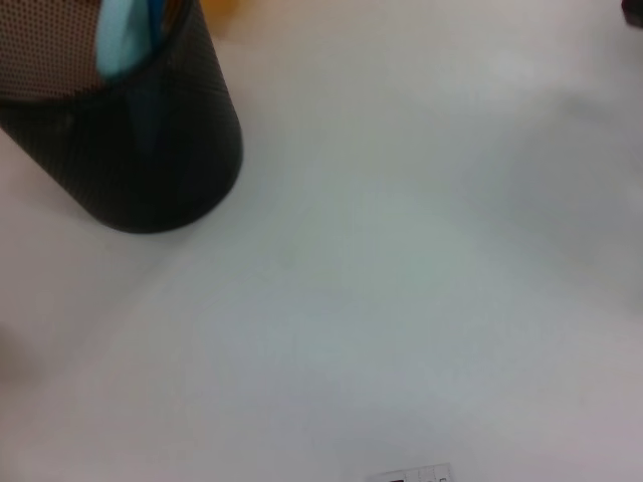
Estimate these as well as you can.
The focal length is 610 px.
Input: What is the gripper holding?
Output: Nothing that can be seen
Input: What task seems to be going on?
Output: Unclear; possibly moving desk items
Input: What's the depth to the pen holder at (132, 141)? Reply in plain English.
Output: The camera is 19.7 cm from the pen holder at (132, 141).
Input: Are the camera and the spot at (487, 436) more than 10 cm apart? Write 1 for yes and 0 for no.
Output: 1
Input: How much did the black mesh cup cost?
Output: Can't tell from the photo
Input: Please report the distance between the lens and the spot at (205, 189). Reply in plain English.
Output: 25.0 cm, roughly.
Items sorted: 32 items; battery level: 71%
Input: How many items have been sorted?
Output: 32 items
